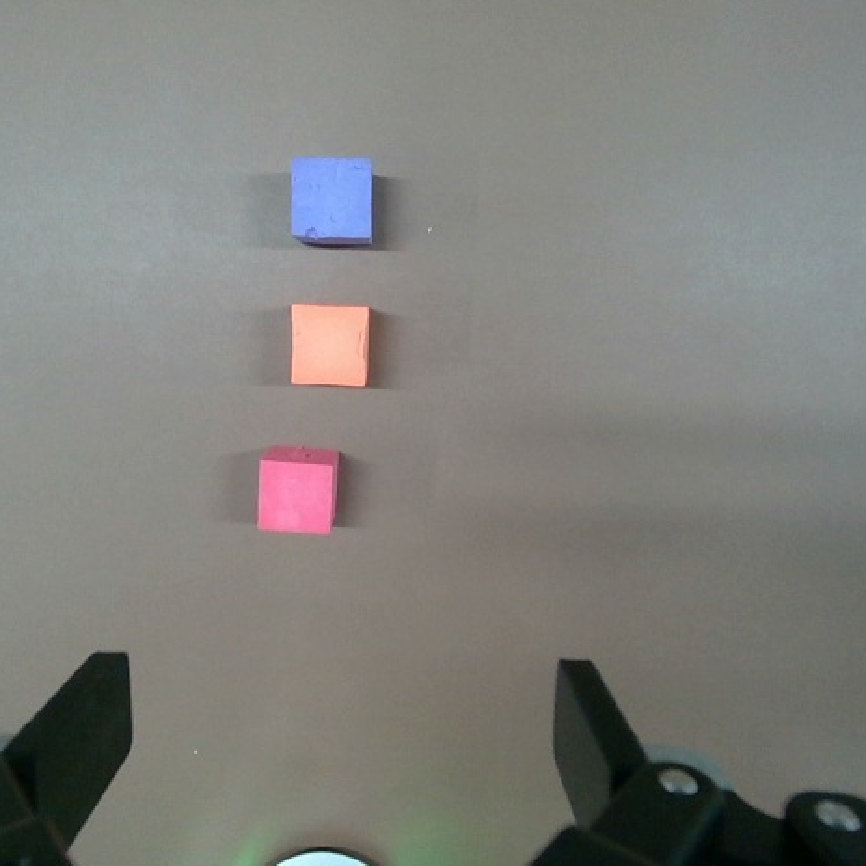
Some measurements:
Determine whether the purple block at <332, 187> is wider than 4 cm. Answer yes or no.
Yes.
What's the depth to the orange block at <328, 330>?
57.0 cm.
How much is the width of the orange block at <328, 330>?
5.9 cm.
